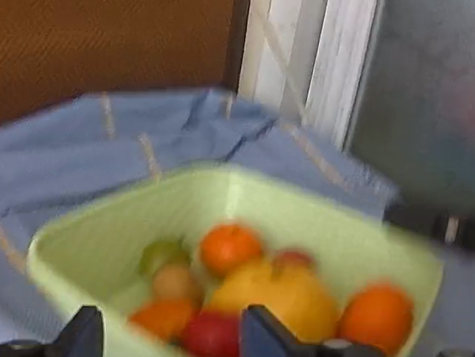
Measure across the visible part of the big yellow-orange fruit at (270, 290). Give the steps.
Real size ≈ 5.4 cm
Edges: (228, 276), (338, 315)
Apparent size = sqrt((338 - 228)^2 + (315 - 276)^2) = 117 px
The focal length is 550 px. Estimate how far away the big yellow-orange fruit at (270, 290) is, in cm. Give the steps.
Depth = focal length * real size / apparent size = 550 * 5.4 / 117 = 25.4 cm
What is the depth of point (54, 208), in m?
0.391
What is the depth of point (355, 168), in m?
0.517
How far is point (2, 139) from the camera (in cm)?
43.0
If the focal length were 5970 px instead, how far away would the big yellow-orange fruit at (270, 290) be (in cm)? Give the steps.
Depth = focal length * real size / apparent size = 5970 * 5.4 / 117 = 275.5 cm
